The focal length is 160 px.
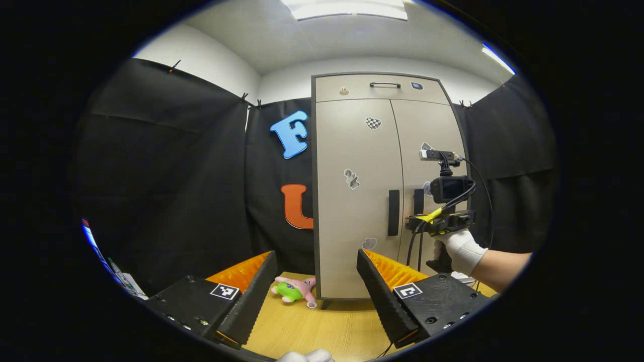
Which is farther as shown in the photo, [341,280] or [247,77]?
[247,77]

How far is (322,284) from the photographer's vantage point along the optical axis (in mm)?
458

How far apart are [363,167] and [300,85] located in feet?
3.958

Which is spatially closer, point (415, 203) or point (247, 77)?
point (415, 203)

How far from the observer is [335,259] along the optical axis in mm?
451

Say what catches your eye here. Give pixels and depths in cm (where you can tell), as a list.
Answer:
- plush toy (296,290): 57.1 cm
- cabinet (352,201): 44.5 cm
- table (312,332)

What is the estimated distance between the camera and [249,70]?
1.146m

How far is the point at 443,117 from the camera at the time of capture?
1.320 ft

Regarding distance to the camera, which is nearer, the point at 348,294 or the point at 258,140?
the point at 348,294

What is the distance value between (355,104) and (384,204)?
0.366 meters

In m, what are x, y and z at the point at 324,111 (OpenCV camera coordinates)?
(0.010, -0.259, 0.465)

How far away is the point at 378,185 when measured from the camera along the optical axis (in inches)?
17.14

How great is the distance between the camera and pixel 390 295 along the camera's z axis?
0.064 m

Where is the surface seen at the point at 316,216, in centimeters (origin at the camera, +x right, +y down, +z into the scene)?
(-1.6, 11.5, 45.7)

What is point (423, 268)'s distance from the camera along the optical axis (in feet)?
1.294

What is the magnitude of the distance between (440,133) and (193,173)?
3.247 ft

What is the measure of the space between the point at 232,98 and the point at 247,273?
102.9cm

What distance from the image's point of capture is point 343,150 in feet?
1.484
